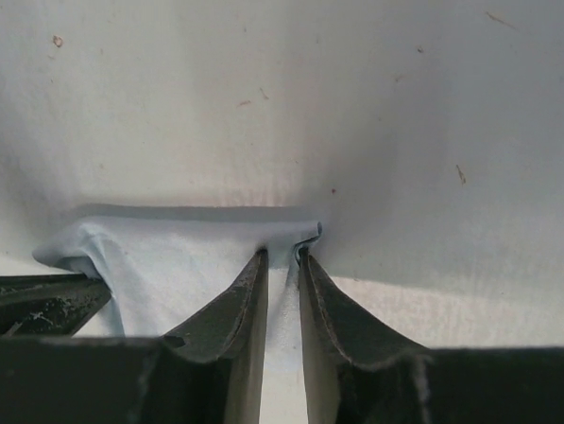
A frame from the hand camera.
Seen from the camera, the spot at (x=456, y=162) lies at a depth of 12 centimetres.
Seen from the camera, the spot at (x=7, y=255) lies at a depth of 21 centimetres.
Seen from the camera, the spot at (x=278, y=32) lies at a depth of 12 centimetres.
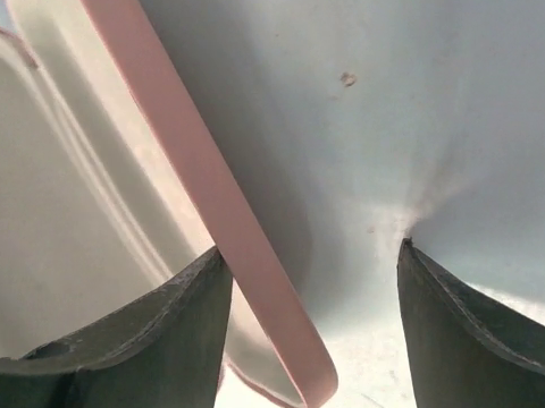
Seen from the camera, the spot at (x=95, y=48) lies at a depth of 16 centimetres.
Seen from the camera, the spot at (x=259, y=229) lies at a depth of 13 centimetres.
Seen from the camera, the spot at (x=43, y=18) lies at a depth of 17 centimetres.
